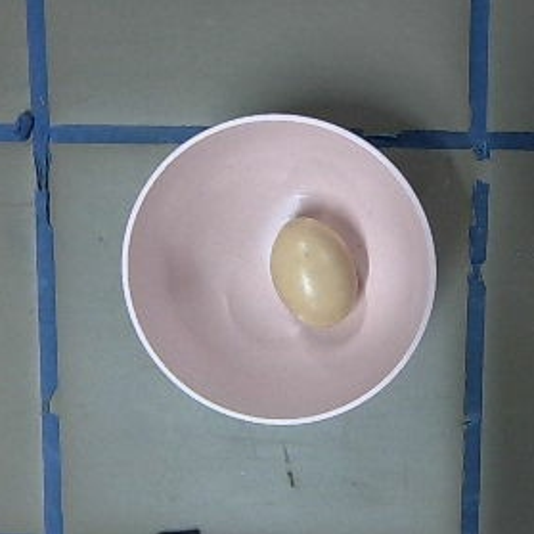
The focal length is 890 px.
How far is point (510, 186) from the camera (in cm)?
47.9
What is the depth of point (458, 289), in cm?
48.8
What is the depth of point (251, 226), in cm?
47.7
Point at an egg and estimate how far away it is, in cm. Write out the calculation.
Pixel: (314, 278)
Edges: (277, 236), (351, 310)
Apparent span = √((351 − 277)² + (310 − 236)²) = 105 px
Real span ≈ 5.4 cm
Depth = focal length × real span / apparent span = 890 × 5.4 / 105 = 45.8 cm
